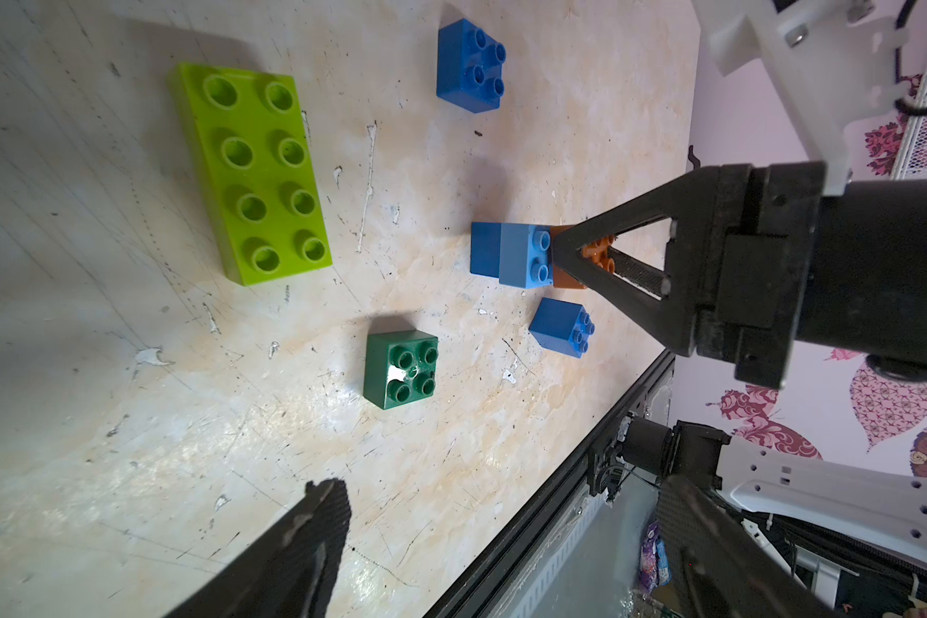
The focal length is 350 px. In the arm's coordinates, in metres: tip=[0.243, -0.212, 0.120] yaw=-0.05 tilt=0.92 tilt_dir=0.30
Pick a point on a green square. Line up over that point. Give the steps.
Green square: pixel (399, 373)
Spot straight below the gripper: (316, 388)
Gap right in the image ≈ 0.032 m
Gap up in the image ≈ 0.002 m
Image right, in the arm's axes = (cos(yaw), sin(yaw)) = (cos(-0.05), sin(-0.05)) = (0.999, -0.050)
Image up, in the arm's axes = (-sin(yaw), cos(yaw)) = (0.050, 0.999)
Move = gap right × image right + gap up × image up = 0.032 × (0.999, -0.050) + 0.002 × (0.050, 0.999) = (0.032, 0.000) m
Target = tip + move = (0.243, -0.212) + (0.032, 0.000) = (0.275, -0.212) m
Length of the move = √(0.032² + 0.000²) = 0.032 m
Lined up to begin with (within 0.02 m)? 0.032 ≥ 0.02, so no
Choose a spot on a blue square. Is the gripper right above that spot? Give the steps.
Blue square: pixel (469, 53)
Spot straight below the gripper: (316, 388)
Gap right in the image ≈ 0.081 m
Gap up in the image ≈ 0.151 m
Image right, in the arm's axes = (cos(yaw), sin(yaw)) = (cos(-0.05), sin(-0.05)) = (0.999, -0.050)
Image up, in the arm's axes = (-sin(yaw), cos(yaw)) = (0.050, 0.999)
Move = gap right × image right + gap up × image up = 0.081 × (0.999, -0.050) + 0.151 × (0.050, 0.999) = (0.088, 0.147) m
Target = tip + move = (0.243, -0.212) + (0.088, 0.147) = (0.331, -0.065) m
Length of the move = √(0.088² + 0.147²) = 0.171 m
Lined up (within 0.02 m)? 0.171 ≥ 0.02, so no
